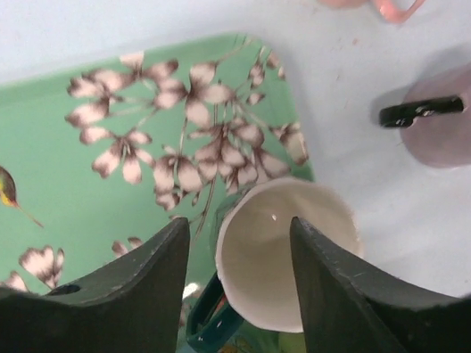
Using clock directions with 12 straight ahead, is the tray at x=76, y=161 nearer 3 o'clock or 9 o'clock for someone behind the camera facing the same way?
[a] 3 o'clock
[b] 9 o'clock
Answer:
b
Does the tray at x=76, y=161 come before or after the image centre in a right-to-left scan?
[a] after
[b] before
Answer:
a
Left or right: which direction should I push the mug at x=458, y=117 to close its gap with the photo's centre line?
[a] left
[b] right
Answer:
a
